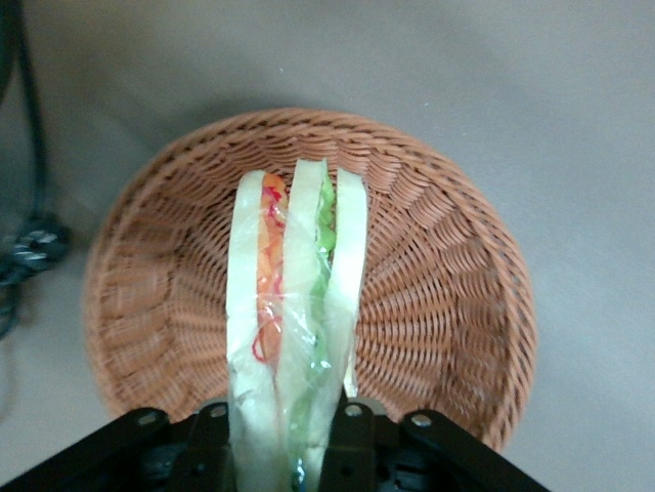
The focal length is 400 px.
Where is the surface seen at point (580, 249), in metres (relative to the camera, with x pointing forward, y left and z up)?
(0.280, -0.178, 0.001)

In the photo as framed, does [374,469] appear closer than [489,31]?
Yes

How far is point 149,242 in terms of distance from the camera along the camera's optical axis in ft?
0.897

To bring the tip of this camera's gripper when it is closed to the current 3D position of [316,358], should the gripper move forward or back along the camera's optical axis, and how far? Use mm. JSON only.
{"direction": "back", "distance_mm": 49}

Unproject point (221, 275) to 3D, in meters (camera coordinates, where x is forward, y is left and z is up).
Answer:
(0.293, 0.080, -0.018)

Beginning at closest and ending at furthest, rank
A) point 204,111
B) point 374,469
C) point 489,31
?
point 374,469, point 489,31, point 204,111

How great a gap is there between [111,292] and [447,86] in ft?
0.877

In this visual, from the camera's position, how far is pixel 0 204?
31.6 centimetres

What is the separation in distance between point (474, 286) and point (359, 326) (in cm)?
8.4

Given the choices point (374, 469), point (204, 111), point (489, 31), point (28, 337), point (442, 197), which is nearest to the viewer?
point (374, 469)

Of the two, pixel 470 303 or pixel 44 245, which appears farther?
pixel 44 245

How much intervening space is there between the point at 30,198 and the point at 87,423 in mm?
198

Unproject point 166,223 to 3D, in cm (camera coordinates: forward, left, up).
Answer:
(27.3, 11.3, 1.9)

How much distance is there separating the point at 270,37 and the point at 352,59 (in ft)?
0.193

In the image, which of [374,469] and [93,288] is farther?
[93,288]

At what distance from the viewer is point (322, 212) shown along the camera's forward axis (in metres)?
0.136

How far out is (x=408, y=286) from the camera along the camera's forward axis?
0.279m

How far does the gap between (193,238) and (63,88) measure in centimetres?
14.8

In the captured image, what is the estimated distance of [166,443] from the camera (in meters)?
0.107

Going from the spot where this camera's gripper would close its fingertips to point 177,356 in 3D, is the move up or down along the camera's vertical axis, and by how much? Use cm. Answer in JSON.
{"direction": "down", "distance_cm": 2.9}

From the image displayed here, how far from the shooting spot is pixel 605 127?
26.4cm

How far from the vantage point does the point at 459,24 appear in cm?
26.0

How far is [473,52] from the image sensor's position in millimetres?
263

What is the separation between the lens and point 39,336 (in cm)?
33.5

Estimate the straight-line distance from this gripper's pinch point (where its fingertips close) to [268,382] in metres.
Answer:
0.057

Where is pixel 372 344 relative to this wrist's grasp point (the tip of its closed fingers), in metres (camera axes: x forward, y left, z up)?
(0.127, -0.043, -0.016)

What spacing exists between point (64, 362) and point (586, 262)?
1.388 ft
